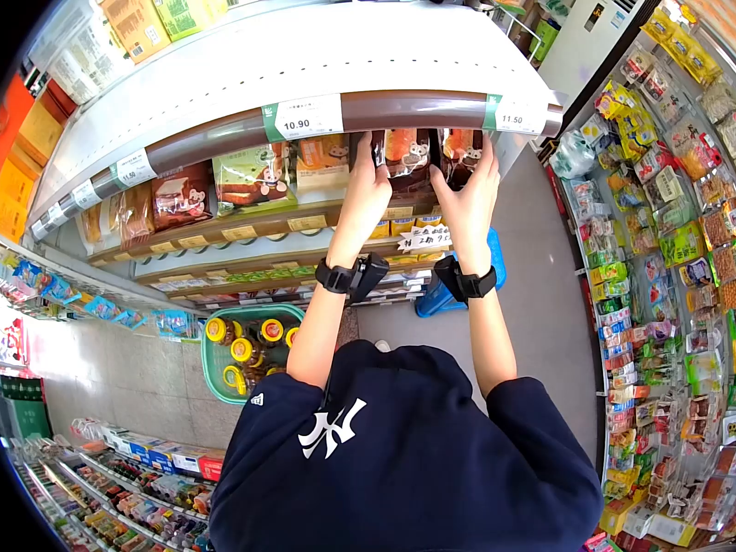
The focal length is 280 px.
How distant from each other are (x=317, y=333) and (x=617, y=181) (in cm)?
181.9

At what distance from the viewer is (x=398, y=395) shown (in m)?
0.343

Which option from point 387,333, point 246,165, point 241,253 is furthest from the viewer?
point 387,333

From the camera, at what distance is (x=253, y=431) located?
11.18 inches

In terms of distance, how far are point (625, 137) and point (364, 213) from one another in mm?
1650

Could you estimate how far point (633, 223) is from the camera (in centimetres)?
106.5

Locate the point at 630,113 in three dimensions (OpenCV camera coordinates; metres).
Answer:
(1.402, -0.909, 0.837)

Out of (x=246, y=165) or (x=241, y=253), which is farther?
(x=241, y=253)

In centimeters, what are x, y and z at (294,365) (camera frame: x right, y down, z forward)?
(-10.7, 12.7, 38.5)

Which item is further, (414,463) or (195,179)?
(195,179)

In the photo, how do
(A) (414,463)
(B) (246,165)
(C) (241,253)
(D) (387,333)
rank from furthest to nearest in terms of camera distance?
1. (D) (387,333)
2. (C) (241,253)
3. (B) (246,165)
4. (A) (414,463)

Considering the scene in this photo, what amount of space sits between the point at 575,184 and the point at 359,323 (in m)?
1.705

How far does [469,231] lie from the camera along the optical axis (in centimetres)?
34.1

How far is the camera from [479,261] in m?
0.352

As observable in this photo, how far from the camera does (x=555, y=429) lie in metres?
0.252

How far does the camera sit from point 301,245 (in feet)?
1.904

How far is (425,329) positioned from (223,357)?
42.17 inches

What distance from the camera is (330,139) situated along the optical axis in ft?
1.295

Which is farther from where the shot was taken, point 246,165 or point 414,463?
point 246,165

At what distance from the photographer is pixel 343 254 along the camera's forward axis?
334mm

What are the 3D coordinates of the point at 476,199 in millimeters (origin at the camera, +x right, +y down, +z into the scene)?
(137, -99, 336)

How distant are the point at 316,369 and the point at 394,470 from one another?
0.209 m

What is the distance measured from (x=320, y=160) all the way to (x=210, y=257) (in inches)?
14.88
